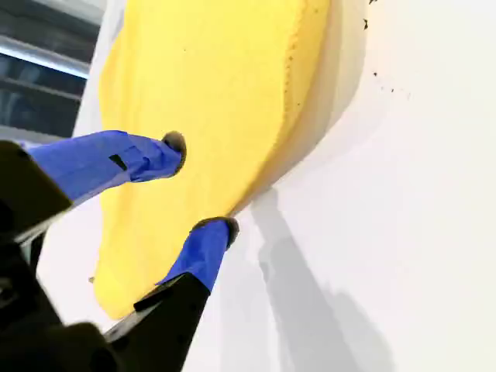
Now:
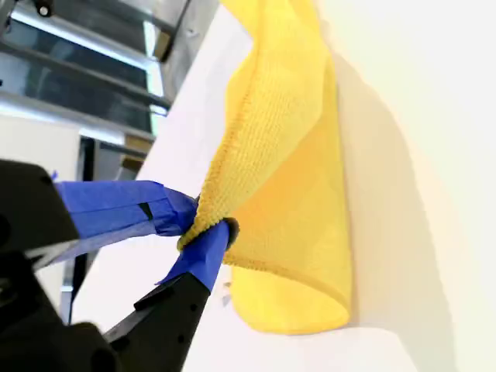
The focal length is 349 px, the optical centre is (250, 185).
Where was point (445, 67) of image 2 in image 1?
out of view
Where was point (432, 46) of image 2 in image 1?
out of view
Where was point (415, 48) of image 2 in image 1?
out of view
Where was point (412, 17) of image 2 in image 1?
out of view
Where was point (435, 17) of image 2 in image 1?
out of view
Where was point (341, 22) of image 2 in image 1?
out of view
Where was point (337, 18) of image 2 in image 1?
out of view
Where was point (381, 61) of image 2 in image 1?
out of view
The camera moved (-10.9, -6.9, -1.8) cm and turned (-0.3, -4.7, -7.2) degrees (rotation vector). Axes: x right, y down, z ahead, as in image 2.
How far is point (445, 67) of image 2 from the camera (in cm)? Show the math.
Same point in image 1: out of view, so can't triangulate
Depth by eye ~ 21.8 cm
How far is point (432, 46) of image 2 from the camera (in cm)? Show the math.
Same point in image 1: out of view, so can't triangulate
Depth by eye ~ 22.7 cm
